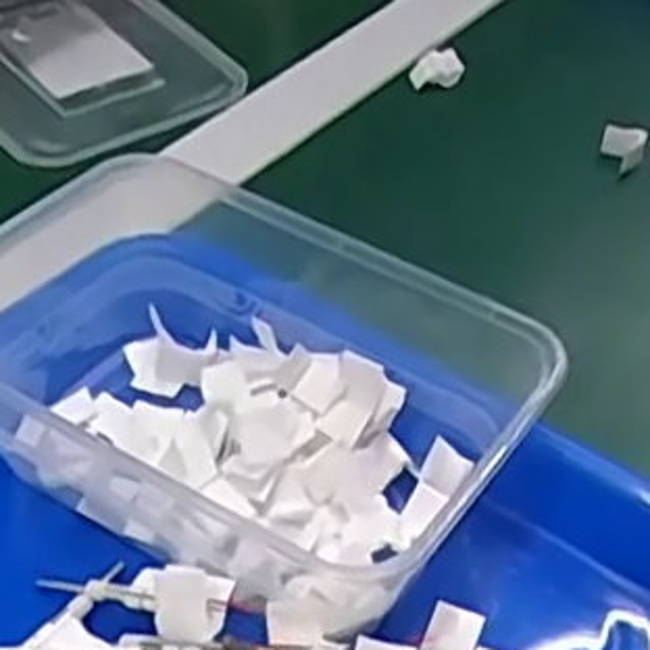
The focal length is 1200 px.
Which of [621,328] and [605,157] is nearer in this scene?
[621,328]

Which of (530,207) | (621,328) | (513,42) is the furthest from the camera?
(513,42)

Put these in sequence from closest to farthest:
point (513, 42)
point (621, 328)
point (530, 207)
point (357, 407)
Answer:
point (357, 407), point (621, 328), point (530, 207), point (513, 42)

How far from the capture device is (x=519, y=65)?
0.563 m

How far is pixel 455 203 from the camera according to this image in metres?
0.526

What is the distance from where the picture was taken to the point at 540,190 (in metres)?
0.514

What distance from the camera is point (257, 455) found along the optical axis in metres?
0.349

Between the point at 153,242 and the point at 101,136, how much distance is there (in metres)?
0.125

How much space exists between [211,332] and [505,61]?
0.777 feet

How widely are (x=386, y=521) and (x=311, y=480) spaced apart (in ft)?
0.084

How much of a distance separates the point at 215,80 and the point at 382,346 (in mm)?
229

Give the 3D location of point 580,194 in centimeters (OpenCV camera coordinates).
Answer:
(11.0, -5.6, 51.0)

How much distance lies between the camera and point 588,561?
35.6cm

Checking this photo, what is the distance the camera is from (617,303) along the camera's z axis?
18.34 inches

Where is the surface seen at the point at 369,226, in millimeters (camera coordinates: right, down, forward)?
(21, -46, 556)

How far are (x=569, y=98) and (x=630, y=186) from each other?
5.9 centimetres

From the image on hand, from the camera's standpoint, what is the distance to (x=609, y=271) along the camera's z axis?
473 mm

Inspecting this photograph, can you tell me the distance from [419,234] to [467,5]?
24.0 cm

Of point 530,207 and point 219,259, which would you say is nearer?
point 219,259

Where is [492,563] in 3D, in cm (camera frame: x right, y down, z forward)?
(5.2, 7.4, 36.9)

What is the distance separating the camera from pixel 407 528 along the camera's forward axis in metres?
0.353

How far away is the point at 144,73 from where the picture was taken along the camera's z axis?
1.874ft

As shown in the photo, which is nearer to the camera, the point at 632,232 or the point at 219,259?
the point at 219,259
